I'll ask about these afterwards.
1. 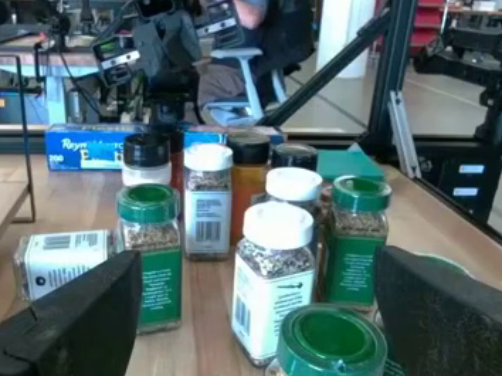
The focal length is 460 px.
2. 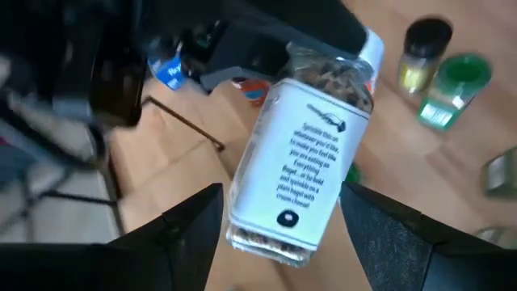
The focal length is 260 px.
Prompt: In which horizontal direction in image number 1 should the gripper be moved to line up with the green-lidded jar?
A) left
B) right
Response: A) left

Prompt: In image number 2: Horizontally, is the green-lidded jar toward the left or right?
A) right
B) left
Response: A) right

